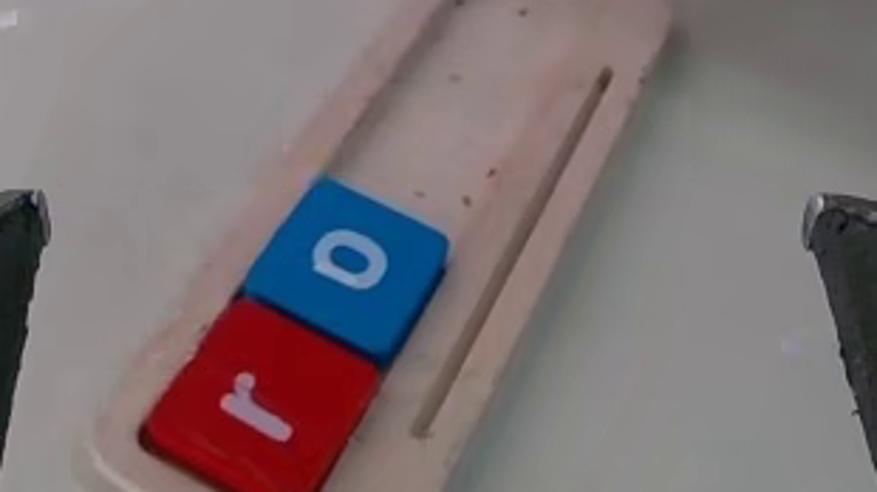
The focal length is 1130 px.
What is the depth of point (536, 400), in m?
0.208
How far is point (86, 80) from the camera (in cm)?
25.1
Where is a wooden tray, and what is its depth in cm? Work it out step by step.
Pixel: (482, 114)
Opposite edges: (258, 181), (524, 325)
Size in pixels = sqrt((524 - 258)^2 + (325 - 181)^2) = 302 px
Actual size ≈ 6.1 cm
Distance from the camera = focal length * actual size / size in pixels = 1130 * 6.1 / 302 = 22.8 cm
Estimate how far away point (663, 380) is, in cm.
21.3
